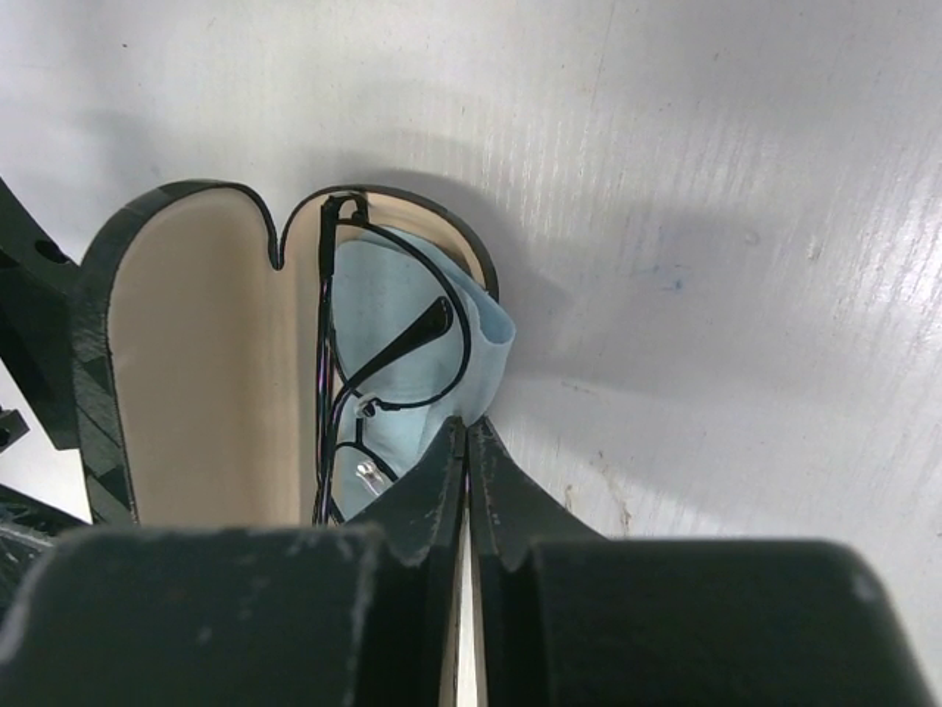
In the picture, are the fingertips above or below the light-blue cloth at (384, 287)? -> Below.
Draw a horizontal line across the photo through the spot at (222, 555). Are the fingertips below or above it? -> Above.
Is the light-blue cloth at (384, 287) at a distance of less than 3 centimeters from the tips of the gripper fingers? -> No.
